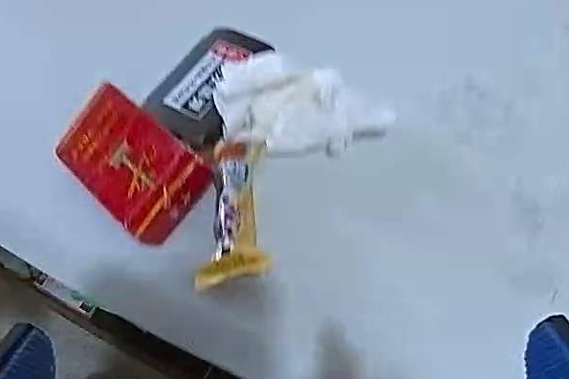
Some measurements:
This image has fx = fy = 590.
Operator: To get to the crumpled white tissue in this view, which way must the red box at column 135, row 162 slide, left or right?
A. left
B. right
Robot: B
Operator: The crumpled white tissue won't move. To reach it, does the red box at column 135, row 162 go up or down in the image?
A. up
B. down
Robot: A
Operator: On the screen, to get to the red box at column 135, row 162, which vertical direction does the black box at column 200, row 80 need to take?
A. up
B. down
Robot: B
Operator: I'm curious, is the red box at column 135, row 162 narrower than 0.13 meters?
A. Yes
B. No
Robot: A
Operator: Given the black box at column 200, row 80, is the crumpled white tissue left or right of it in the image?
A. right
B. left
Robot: A
